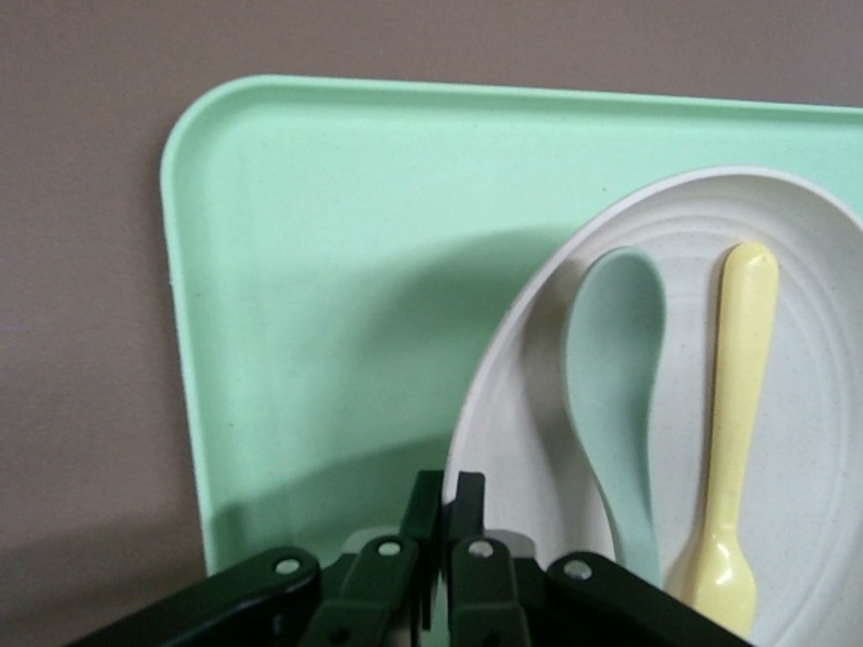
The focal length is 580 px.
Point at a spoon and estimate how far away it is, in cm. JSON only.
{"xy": [617, 313], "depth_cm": 17.2}
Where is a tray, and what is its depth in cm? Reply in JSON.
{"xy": [358, 226], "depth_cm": 19.6}
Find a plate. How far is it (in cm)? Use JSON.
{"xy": [839, 444], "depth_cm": 22.0}
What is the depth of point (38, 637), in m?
0.156
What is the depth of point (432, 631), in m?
0.161
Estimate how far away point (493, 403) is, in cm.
16.6
